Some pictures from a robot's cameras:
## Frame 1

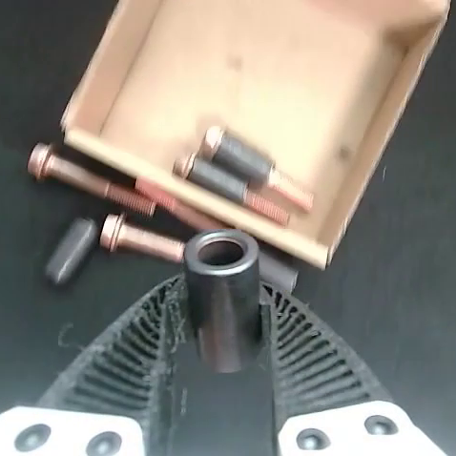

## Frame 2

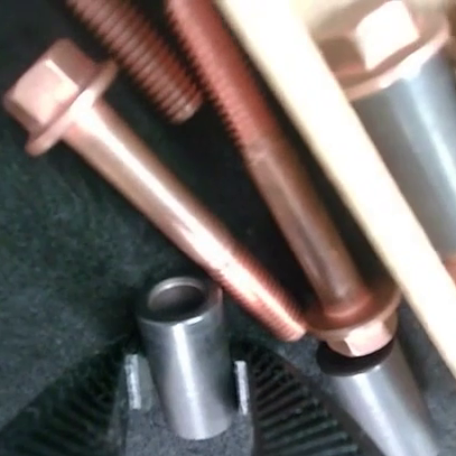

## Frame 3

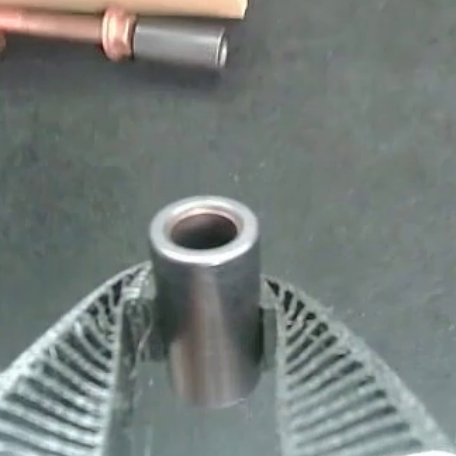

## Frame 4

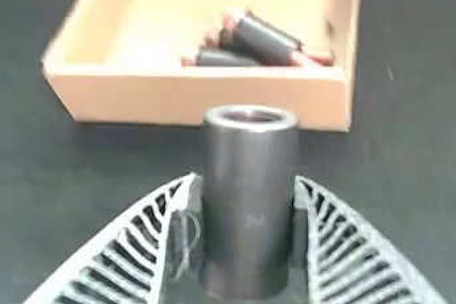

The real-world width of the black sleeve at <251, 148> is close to 18 mm.
